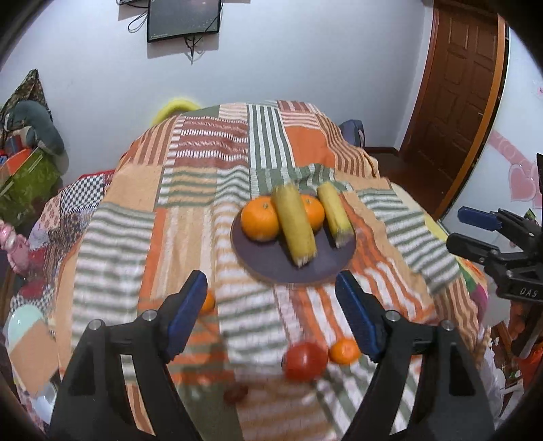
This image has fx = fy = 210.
**I'd like to know the distance between the small dark red fruit at (235, 393) and the surface at (184, 141). Give it in centimeters. Just the number.**
48.7

**Let me know the depth of the small mandarin at (344, 351). Give it in centimeters. Just the number.**
17.5

**distance from camera to the patchwork striped cloth at (190, 217) (centimeters)? Just the number.**
35.2

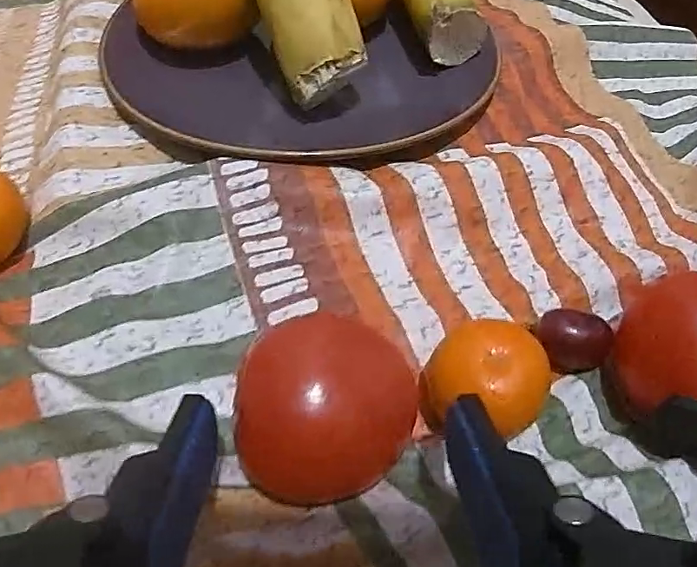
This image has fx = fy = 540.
**I'd like to know the distance between the red tomato at (325, 411) and the surface at (69, 515). Give it in centimeters. Just the number.**
5.5

**Let me know the depth of the surface at (146, 514). Give it in centimeters. Just the number.**
7.7

**distance from camera to the red tomato at (325, 411) (centimeters)? Just the number.**
10.8

